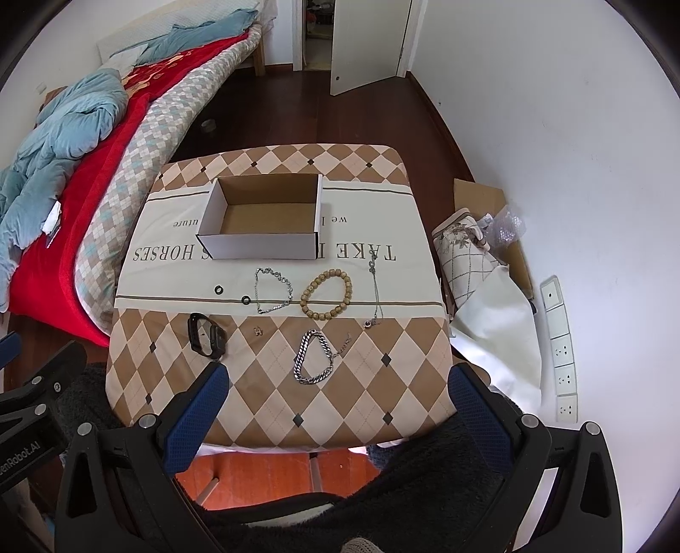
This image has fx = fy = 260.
### Tell me the distance from the camera to the black watch at column 206, row 336. Measure in inches.
approx. 13.7 in

### The tiny earring at column 257, row 331 further away than the empty cardboard box at column 263, row 221? Write 1 for yes and 0 for no.
0

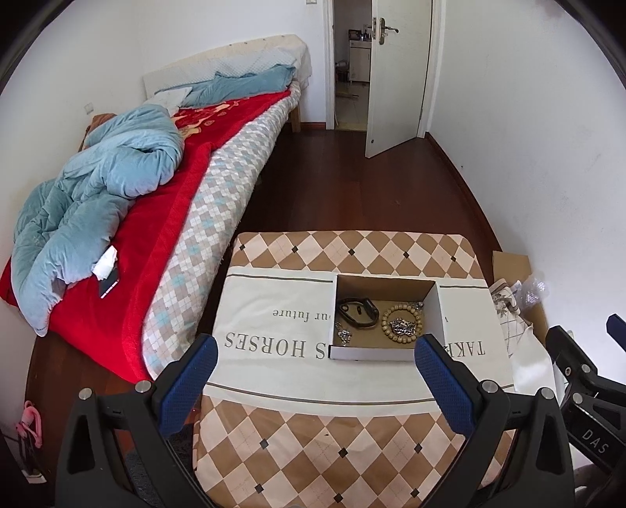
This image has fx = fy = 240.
### Tell me the distance from the camera to the small open cardboard box at column 385, row 353. Measure in inches.
approx. 12.8 in

### The point at column 497, row 205 further away than the open door at column 395, row 74? Write 1 for yes and 0 for no.
0

